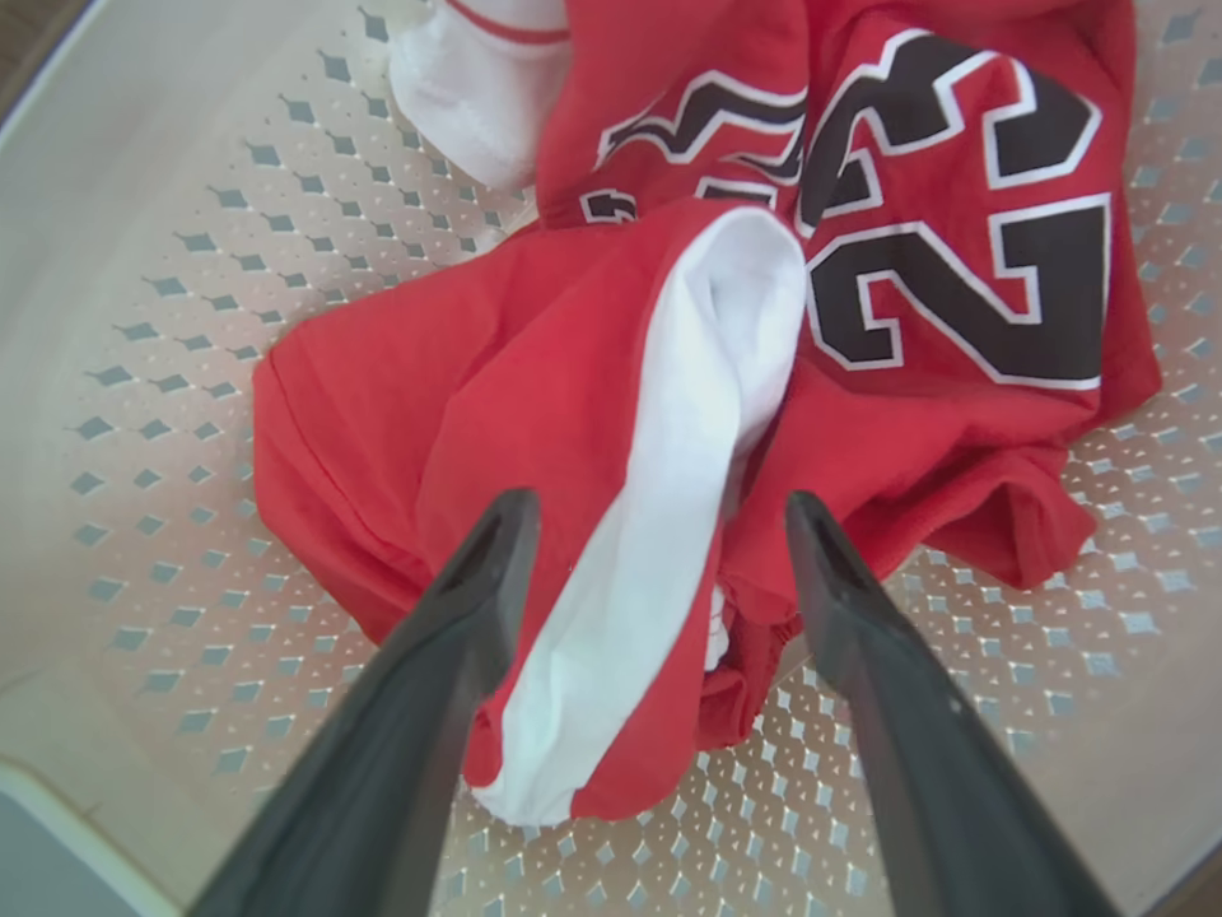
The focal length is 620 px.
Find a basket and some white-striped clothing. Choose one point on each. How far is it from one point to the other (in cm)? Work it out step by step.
Basket: pixel (29, 381), depth ≈ 11.7 cm
White-striped clothing: pixel (553, 381), depth ≈ 12.7 cm
Difference across the image ≈ 10.4 cm
Depth difference = 12.7 - 11.7 = 1.0 cm
Straight-line distance = √(difference across the image² + depth difference²) = √(10.4² + 1.0²) = 10.4 cm
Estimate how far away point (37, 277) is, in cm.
10.7
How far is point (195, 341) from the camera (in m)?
0.149
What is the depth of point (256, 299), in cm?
15.7
